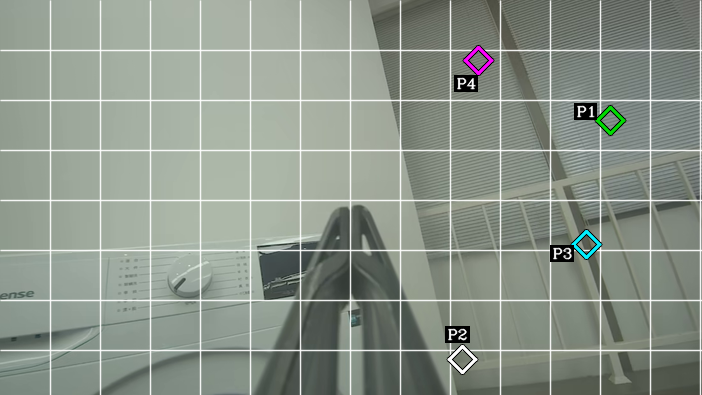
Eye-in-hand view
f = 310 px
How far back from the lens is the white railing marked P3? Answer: 1.57 m
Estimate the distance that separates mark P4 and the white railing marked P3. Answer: 1.17 m
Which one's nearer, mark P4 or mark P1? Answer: mark P1
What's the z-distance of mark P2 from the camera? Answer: 1.77 m
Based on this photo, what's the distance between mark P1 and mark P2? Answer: 1.52 m
